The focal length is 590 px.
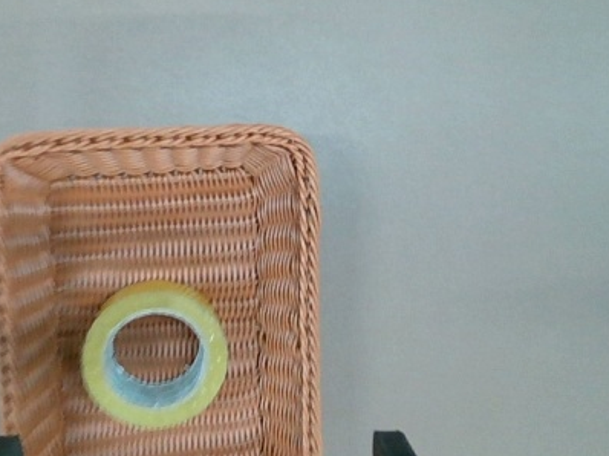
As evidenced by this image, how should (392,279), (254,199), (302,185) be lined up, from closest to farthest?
(302,185) < (254,199) < (392,279)

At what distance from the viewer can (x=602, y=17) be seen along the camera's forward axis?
0.55 m

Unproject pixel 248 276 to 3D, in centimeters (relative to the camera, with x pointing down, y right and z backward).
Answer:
(4.1, -4.8, -50.2)

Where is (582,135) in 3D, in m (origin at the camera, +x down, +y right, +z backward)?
(-0.083, 0.247, -0.559)

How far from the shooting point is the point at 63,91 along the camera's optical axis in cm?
45.5

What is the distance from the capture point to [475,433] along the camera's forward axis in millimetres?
567

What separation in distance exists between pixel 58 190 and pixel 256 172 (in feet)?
0.53

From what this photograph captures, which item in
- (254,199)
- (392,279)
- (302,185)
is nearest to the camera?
(302,185)

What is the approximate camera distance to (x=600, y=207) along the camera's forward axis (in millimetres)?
571

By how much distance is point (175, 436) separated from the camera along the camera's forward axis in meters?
0.51

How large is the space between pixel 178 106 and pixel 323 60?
12.7 cm

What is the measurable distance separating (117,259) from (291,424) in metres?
0.20

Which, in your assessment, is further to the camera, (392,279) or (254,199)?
(392,279)

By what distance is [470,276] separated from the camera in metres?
0.55

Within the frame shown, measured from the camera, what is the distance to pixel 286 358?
484 mm

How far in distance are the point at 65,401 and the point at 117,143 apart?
0.23m

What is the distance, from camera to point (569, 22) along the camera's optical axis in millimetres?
545

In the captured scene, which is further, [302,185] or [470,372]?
[470,372]

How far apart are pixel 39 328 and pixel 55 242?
2.75 inches

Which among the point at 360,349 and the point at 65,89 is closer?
the point at 65,89

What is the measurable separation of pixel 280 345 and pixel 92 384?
0.499 feet

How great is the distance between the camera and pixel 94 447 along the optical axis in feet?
1.60

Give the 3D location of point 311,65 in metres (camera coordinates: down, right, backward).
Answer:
(-0.136, 0.005, -0.498)
